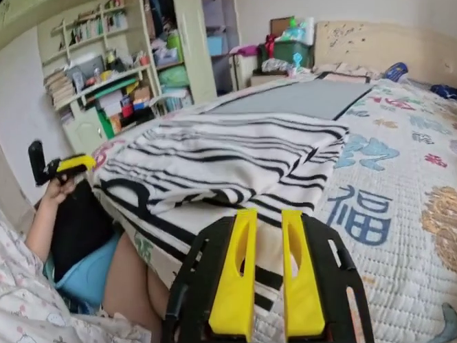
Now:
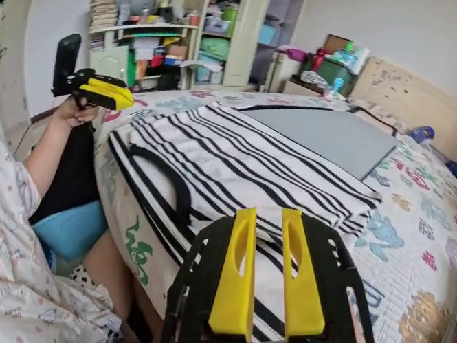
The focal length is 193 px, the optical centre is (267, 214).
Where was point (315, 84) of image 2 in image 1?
[277, 68]
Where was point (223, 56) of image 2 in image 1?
[185, 81]
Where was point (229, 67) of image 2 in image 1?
[194, 89]
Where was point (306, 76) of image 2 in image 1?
[266, 66]
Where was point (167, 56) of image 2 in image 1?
[134, 102]
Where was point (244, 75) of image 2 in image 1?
[212, 90]
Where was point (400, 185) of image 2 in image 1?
[382, 112]
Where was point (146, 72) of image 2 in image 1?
[122, 124]
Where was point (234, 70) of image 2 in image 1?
[200, 89]
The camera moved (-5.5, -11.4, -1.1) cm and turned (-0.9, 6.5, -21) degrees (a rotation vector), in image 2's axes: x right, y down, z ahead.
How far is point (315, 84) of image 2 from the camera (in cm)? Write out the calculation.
In image 1: (277, 68)
Lens distortion: too large to triangulate
Depth by eye ~ 217.2 cm
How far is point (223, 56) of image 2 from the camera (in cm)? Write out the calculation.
In image 1: (185, 81)
Lens distortion: too large to triangulate
Depth by eye ~ 248.9 cm
